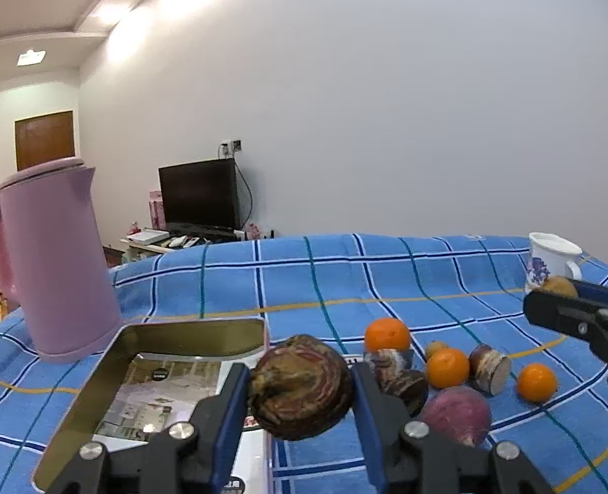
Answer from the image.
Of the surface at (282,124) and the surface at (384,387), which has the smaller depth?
the surface at (384,387)
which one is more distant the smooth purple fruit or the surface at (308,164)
the surface at (308,164)
